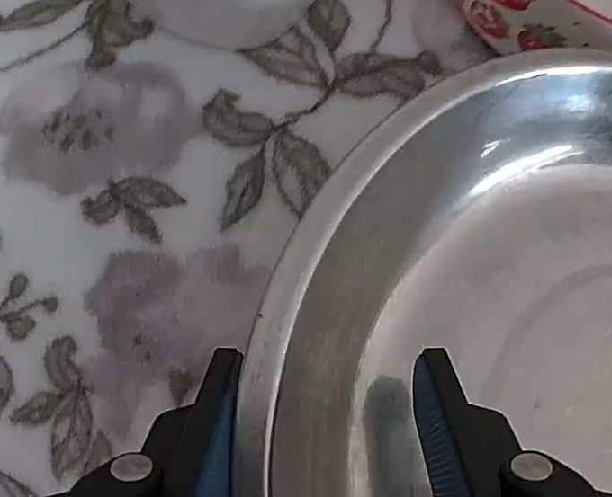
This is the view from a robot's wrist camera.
Estimate the true distance between point 40,463 and point 358,275. About 12.2 cm.
Estimate the true distance between point 21,207 and point 183,220. About 6.1 cm.
Estimate the true distance between point 373,6 and point 222,282. About 12.9 cm.
